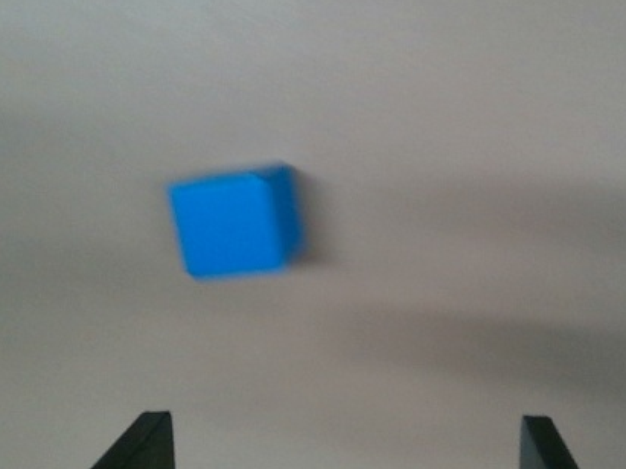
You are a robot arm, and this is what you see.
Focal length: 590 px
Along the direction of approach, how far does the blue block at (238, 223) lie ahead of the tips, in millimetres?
about 134 mm
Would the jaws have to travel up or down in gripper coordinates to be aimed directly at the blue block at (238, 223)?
up
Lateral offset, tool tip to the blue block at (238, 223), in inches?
2.5 in to the left
